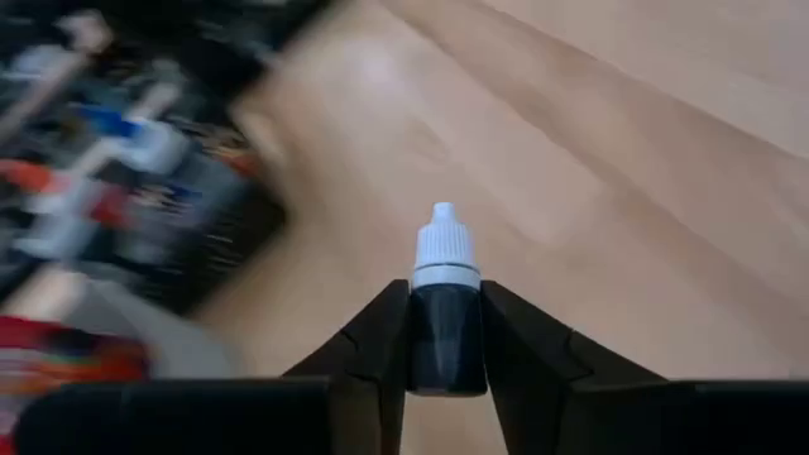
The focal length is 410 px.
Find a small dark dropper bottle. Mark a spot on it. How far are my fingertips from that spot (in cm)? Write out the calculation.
Where the fingertips would meet: at (445, 302), depth ≈ 11.0 cm
Small dark dropper bottle: at (444, 307), depth ≈ 9.5 cm
Ahead = object depth − fingertip depth = 9.5 − 11.0 = -1.5 cm
Right of the fingertips ≈ -0.2 cm
Down from the fingertips ≈ -0.1 cm
Straight-line distance = √(ahead² + right² + down²) = √((-1.5)² + (-0.2)² + (-0.1)²) = 1.5 cm
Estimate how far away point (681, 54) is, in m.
0.196
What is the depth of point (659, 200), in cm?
16.9
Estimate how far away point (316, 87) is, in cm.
34.2
